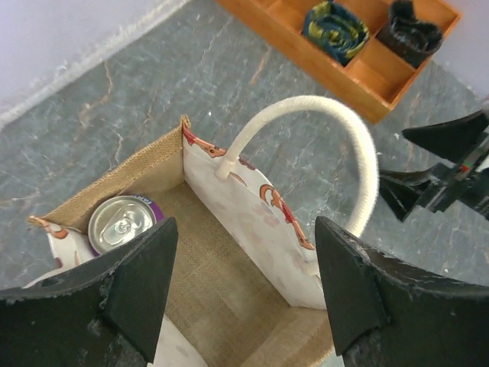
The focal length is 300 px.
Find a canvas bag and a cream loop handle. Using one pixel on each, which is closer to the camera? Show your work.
Canvas bag: at (245, 303), depth ≈ 34.8 cm
Cream loop handle: at (364, 147), depth ≈ 15.8 cm
Comparison: 15.8 < 34.8
Answer: cream loop handle
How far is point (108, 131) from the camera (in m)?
0.385
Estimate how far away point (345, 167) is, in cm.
42.8
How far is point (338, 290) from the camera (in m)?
0.108
